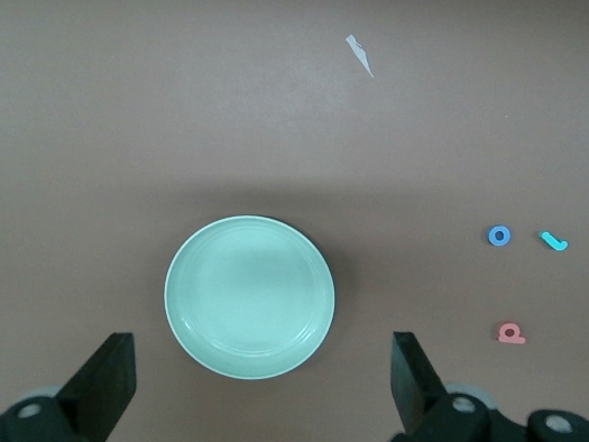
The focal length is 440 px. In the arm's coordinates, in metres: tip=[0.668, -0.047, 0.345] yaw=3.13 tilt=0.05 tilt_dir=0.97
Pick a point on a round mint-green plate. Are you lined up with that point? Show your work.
Round mint-green plate: at (249, 295)
Where the gripper would land: (291, 191)
Error right in the picture ≈ -0.054 m
Error up in the picture ≈ -0.125 m
Picture right, in the arm's axes = (cos(yaw), sin(yaw)) = (cos(3.13), sin(3.13)) = (-1.000, 0.012)
Picture up, in the arm's axes = (-sin(yaw), cos(yaw)) = (-0.012, -1.000)
Move = error right × picture right + error up × picture up = -0.054 × (-1.000, 0.012) + (-0.125) × (-0.012, -1.000) = (0.056, 0.124) m
Target = tip + move = (0.668, -0.047) + (0.056, 0.124) = (0.724, 0.077) m
Distance to move = √(0.056² + 0.124²) = 0.136 m
Lined up (within 0.02 m)? 0.136 ≥ 0.02, so no
